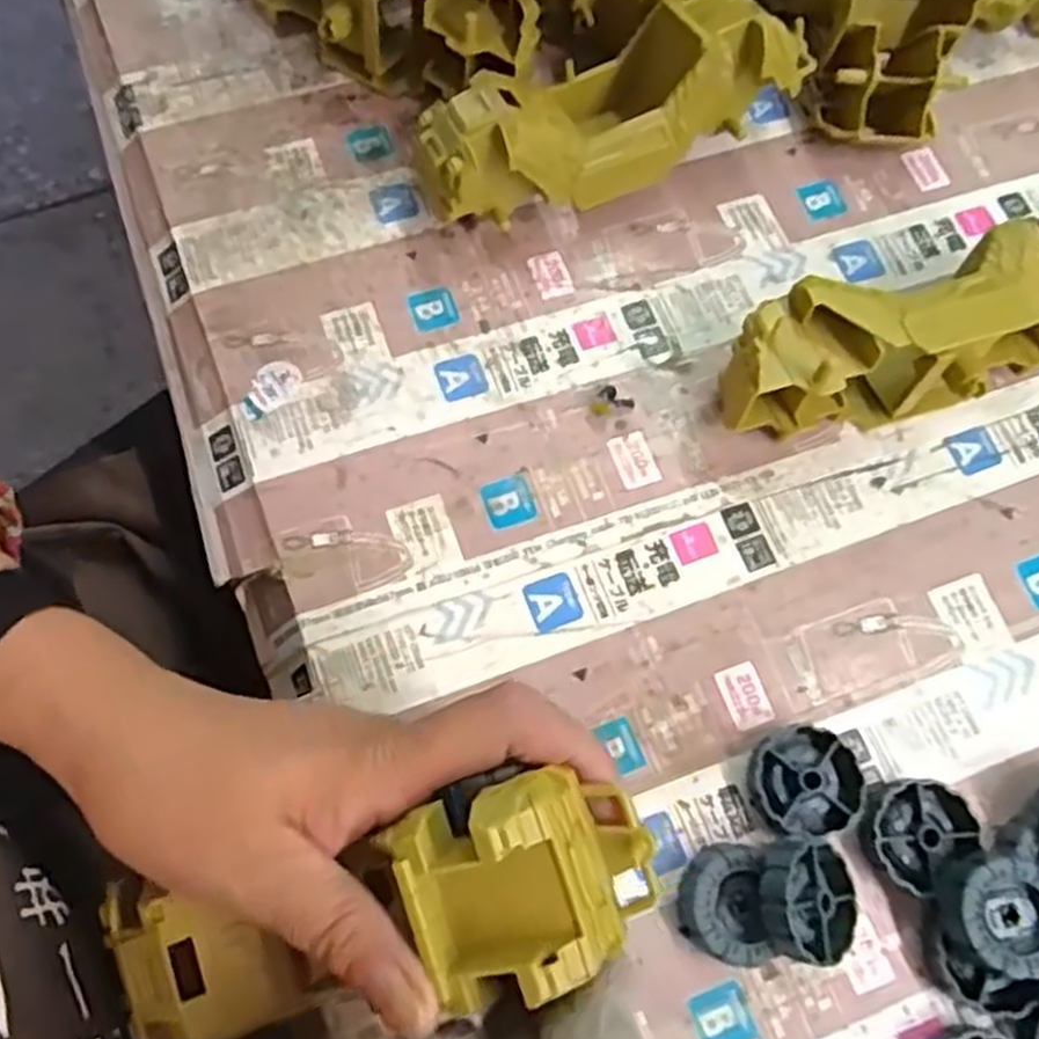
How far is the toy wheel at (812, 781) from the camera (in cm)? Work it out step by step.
Opposite edges: (745, 781), (865, 782)
True span: about 4.4 cm
Span in pixels = sqrt((865 - 745)^2 + (782 - 781)^2) = 120 px
Focal length: about 910 px
Distance = focal length * true span / span in pixels = 910 * 4.4 / 120 = 33.4 cm
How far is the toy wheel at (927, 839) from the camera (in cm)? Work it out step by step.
Opposite edges: (873, 785), (949, 864)
True span: about 4.0 cm
Span in pixels = sqrt((949 - 873)^2 + (864 - 785)^2) = 110 px
Distance = focal length * true span / span in pixels = 910 * 4.0 / 110 = 33.1 cm
